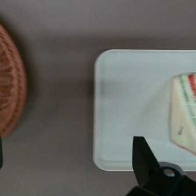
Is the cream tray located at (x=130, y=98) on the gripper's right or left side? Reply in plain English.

Right, no doubt.

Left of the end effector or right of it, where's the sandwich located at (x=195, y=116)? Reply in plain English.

That's right.

